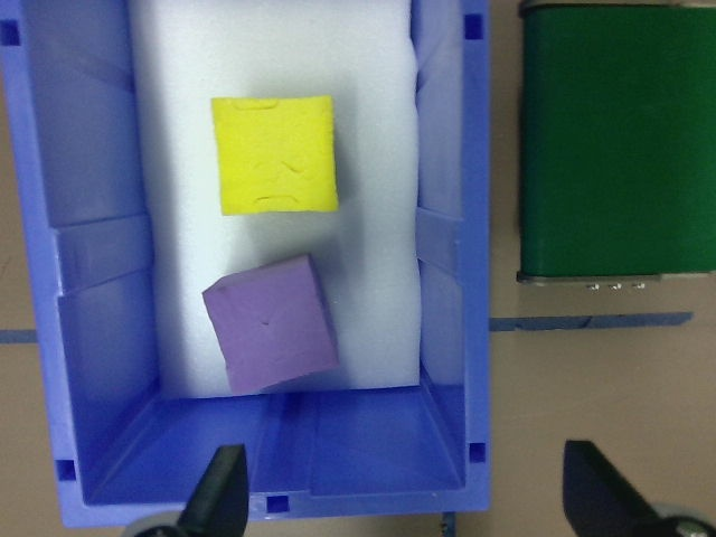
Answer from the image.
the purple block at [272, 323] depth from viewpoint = 27.2 cm
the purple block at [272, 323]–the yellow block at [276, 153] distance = 8.8 cm
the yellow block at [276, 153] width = 5.7 cm
